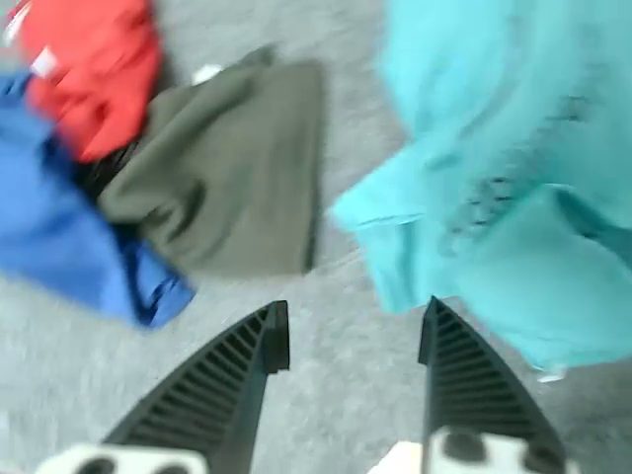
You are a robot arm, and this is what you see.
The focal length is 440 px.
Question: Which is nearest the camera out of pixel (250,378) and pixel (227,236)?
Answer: Pixel (250,378)

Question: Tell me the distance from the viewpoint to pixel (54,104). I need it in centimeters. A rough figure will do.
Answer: Approx. 30 cm

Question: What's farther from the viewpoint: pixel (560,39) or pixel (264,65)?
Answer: Pixel (264,65)

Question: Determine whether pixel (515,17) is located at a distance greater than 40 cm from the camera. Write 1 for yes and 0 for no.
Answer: 0

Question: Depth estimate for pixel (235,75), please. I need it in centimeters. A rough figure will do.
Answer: Approx. 29 cm

